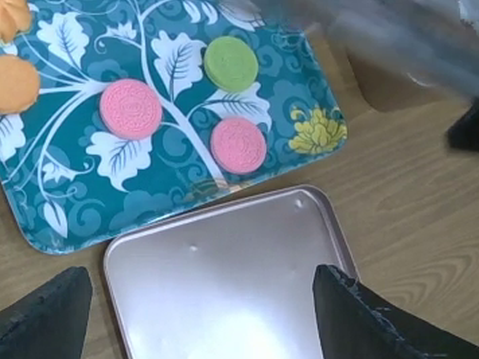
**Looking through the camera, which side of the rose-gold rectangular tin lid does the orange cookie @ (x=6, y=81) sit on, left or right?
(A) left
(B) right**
(A)

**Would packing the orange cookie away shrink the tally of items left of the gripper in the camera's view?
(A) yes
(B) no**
(A)

